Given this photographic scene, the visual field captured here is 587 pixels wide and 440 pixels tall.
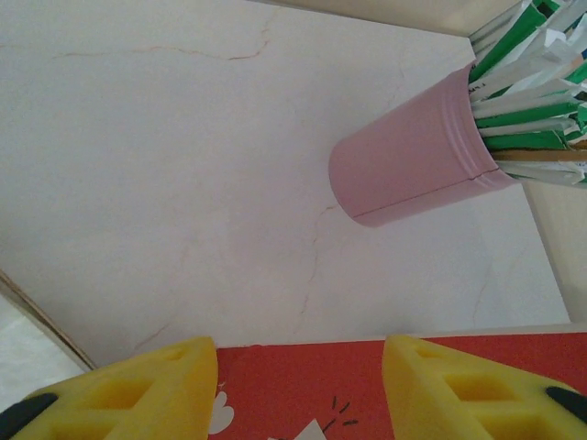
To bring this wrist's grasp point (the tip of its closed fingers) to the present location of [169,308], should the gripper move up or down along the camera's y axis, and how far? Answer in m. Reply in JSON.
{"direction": "down", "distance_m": 0.029}

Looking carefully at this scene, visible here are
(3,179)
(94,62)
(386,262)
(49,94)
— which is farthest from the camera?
(386,262)

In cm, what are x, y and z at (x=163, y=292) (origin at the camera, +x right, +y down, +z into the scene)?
(-9.4, 5.3, 26.0)

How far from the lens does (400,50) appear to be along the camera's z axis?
1.662 ft

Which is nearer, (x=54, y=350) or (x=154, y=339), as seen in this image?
(x=54, y=350)

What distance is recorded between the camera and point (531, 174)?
0.245 metres

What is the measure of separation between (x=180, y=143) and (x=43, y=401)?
0.833 ft

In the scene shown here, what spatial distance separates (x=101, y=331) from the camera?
233mm

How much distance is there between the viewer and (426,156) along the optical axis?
0.931 feet

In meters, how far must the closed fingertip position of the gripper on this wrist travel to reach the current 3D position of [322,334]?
0.245

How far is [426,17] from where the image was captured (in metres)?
0.552

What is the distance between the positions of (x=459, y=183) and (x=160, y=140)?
9.34 inches

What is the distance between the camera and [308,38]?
0.405 metres

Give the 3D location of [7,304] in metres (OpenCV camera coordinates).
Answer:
(-0.153, 0.046, 0.191)

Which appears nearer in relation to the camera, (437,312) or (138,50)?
(138,50)

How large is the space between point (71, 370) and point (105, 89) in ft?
0.643

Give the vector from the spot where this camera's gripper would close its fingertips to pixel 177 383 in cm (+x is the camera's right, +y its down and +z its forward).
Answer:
(-2.3, -0.4, -2.6)

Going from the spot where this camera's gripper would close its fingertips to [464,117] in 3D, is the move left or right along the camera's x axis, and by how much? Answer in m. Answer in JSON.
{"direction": "right", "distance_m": 0.119}

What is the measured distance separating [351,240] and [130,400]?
0.315 metres

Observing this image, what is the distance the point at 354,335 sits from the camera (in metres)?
0.347

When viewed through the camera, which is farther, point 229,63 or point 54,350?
point 229,63

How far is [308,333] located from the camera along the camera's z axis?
0.319 meters

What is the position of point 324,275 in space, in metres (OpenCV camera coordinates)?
(0.029, 0.053, 0.343)

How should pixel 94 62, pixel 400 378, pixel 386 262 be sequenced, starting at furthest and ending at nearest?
pixel 386 262
pixel 94 62
pixel 400 378

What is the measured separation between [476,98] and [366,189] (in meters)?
0.124

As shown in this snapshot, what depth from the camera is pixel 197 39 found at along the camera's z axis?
1.063ft

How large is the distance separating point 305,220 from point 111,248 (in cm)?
17.0
